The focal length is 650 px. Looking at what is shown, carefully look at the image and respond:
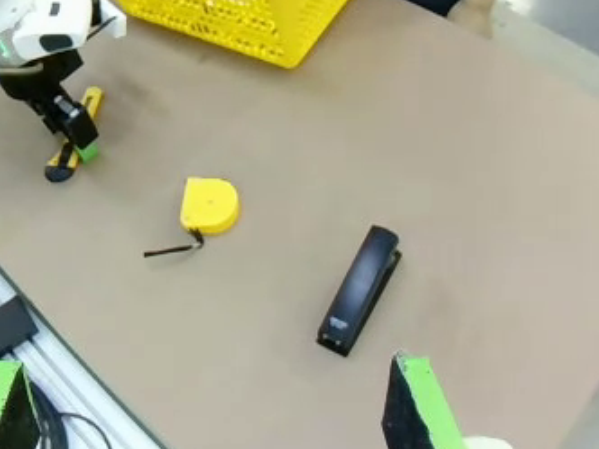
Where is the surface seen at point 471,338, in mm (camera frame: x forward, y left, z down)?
(598, -164, 107)

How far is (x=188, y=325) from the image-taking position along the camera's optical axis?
2.050 ft

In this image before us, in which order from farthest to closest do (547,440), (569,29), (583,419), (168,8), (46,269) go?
1. (569,29)
2. (583,419)
3. (168,8)
4. (46,269)
5. (547,440)

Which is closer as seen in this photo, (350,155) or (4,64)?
(4,64)

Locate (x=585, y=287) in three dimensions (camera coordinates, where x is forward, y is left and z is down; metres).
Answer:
(0.612, -0.287, 0.066)

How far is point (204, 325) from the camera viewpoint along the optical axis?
624 mm

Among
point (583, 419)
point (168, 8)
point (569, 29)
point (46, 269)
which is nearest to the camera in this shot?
point (46, 269)

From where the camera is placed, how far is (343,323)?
572mm

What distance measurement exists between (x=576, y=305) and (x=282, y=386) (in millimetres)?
295

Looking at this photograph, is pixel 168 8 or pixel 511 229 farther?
pixel 168 8

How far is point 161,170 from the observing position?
71.9cm

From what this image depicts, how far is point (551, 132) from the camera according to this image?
707mm

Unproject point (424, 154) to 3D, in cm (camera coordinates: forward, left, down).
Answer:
(70.6, -13.8, -7.5)

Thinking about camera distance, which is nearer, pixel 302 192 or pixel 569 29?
pixel 302 192

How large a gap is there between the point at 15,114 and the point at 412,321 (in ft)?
1.83

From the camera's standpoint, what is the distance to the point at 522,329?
1.961 feet

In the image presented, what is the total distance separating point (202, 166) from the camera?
71.9 cm

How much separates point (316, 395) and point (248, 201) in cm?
22.3

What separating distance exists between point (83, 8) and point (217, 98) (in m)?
0.22

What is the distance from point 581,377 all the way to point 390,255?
220mm

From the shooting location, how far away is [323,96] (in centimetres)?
75.5

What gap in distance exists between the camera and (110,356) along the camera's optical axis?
61.1 centimetres

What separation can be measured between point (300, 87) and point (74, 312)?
0.37 metres
